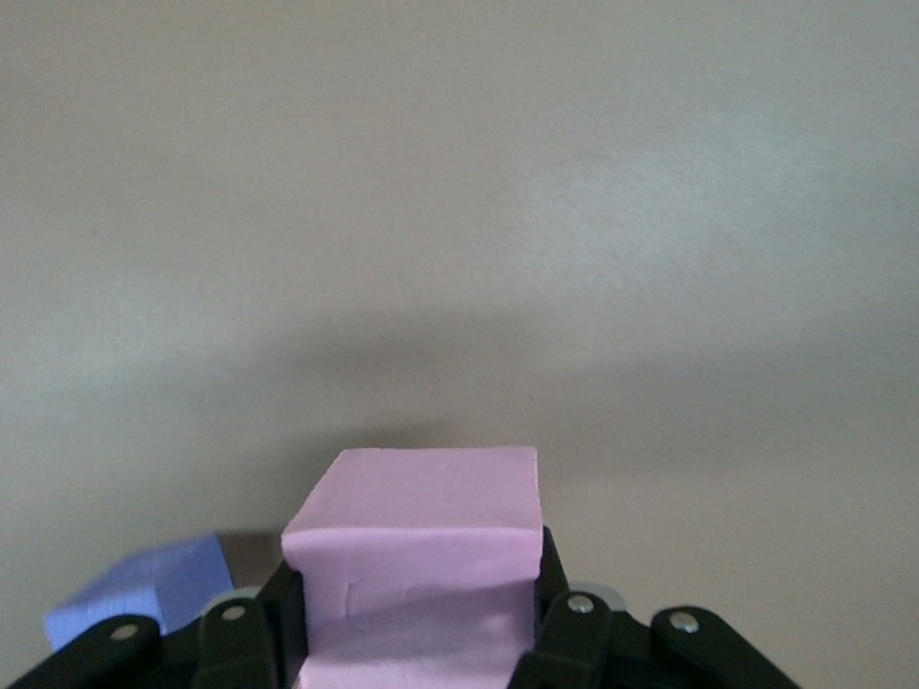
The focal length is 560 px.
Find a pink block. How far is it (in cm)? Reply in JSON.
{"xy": [412, 544], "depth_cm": 12.8}
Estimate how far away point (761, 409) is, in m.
0.29
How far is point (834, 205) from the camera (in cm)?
27.4
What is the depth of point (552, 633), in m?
0.10
